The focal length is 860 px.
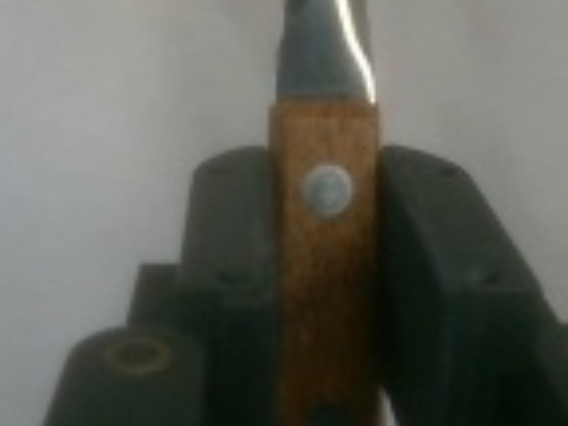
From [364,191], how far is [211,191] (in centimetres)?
1.6

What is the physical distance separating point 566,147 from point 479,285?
8.6 centimetres

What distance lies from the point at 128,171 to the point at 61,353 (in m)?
0.032

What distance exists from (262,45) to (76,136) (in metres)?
0.036

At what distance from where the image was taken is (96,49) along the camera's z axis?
14.9 centimetres

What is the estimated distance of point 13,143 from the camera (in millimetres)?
146

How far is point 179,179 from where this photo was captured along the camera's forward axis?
0.480 ft

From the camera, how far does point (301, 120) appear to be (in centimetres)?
8.8

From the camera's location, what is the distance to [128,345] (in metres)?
0.070

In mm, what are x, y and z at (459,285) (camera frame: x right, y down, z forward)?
(14, 6, 72)

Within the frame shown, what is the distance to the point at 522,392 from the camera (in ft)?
0.237

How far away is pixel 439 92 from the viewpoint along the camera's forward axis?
15.0 centimetres

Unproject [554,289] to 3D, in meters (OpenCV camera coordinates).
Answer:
(0.045, 0.013, 0.146)

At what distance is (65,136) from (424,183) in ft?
0.261

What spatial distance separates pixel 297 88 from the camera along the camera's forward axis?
9.0 cm

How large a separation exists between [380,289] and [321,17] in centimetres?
2.9

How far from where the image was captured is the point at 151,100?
0.486ft

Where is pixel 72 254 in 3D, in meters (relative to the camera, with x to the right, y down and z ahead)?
(-0.036, 0.007, 0.144)
